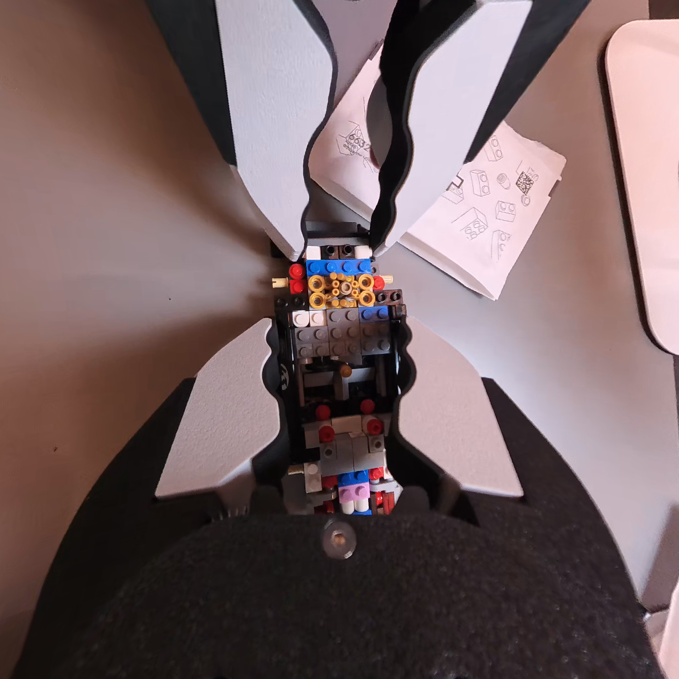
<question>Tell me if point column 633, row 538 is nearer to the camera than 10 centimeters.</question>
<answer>No.</answer>
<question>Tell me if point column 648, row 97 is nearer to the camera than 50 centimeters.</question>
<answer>Yes.</answer>
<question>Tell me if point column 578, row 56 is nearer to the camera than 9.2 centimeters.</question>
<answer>No.</answer>
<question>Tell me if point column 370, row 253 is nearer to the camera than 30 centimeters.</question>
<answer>Yes.</answer>
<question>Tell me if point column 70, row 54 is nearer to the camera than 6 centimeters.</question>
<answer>No.</answer>
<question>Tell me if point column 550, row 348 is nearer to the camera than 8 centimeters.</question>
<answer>No.</answer>
